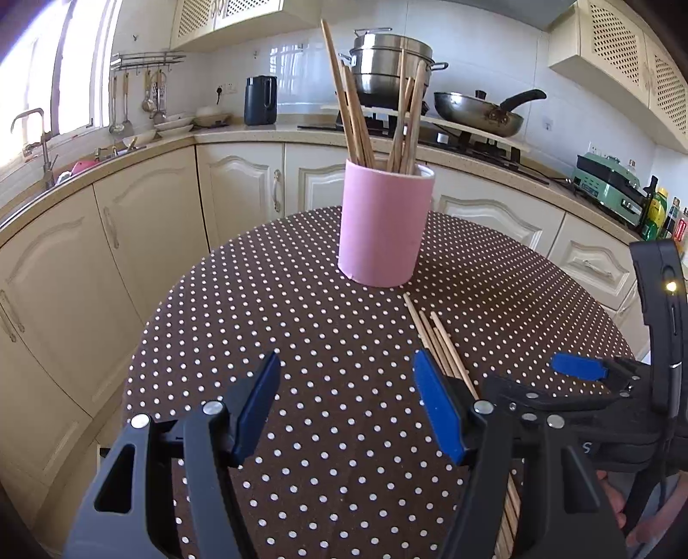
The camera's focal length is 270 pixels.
| estimated depth of the pink holder at (383, 225) | 218 millimeters. |
| farther item, pixel (248, 226) vs pixel (198, 428) | Pixel (248, 226). |
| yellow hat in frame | No. |
| pixel (262, 174) camera depth | 769 millimeters. |
